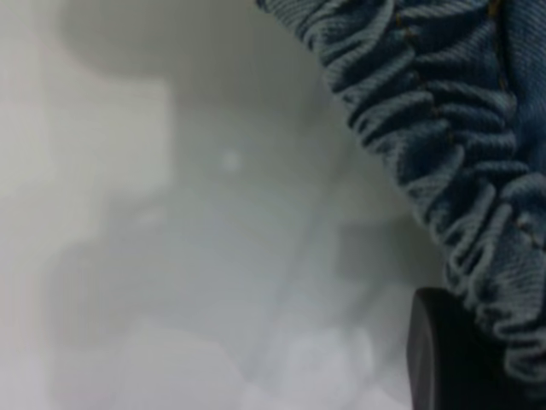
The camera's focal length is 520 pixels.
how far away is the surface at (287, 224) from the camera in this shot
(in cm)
18.1
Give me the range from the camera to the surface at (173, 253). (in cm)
17.6
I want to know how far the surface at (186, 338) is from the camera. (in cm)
18.5
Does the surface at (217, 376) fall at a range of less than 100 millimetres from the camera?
No
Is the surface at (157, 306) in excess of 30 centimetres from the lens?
No
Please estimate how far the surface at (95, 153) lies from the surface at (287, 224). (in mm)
67
